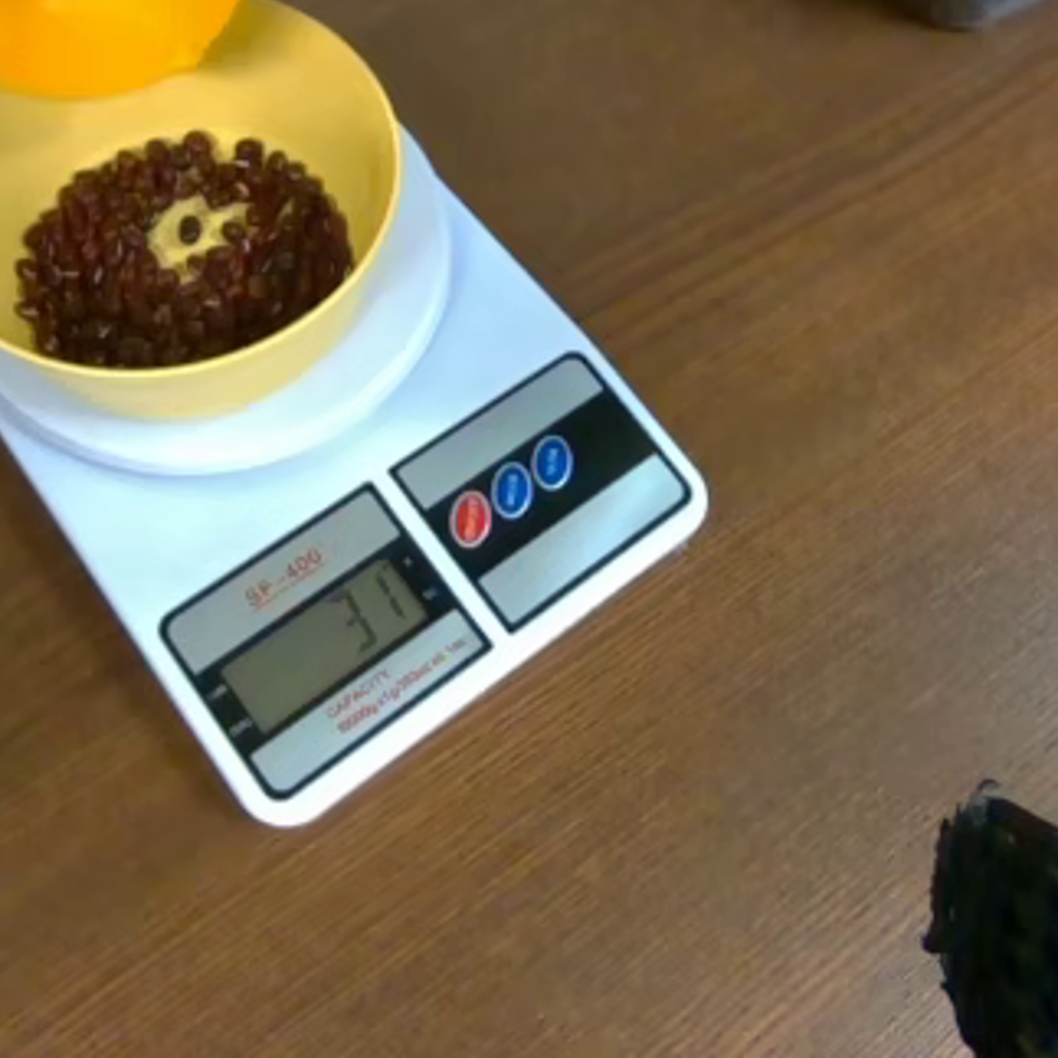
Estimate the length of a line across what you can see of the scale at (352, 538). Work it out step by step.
Real size: about 15.1 cm
Opposite edges: (106, 592), (545, 294)
Apparent size = sqrt((545 - 106)^2 + (592 - 294)^2) = 531 px
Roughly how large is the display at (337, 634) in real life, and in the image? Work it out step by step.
Real size: about 5.1 cm
Opposite edges: (243, 700), (407, 586)
Apparent size = sqrt((407 - 243)^2 + (700 - 586)^2) = 200 px
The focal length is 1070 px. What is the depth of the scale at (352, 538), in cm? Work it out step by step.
Distance from the camera = focal length * real size / apparent size = 1070 * 15.1 / 531 = 30.4 cm
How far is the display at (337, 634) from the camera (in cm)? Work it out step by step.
Distance from the camera = focal length * real size / apparent size = 1070 * 5.1 / 200 = 27.3 cm
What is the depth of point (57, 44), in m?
0.227
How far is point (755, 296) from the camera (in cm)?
35.3
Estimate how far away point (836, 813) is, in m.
0.283
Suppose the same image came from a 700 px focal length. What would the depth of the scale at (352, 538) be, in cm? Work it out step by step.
Distance from the camera = focal length * real size / apparent size = 700 * 15.1 / 531 = 19.9 cm
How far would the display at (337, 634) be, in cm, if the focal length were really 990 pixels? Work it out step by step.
Distance from the camera = focal length * real size / apparent size = 990 * 5.1 / 200 = 25.2 cm
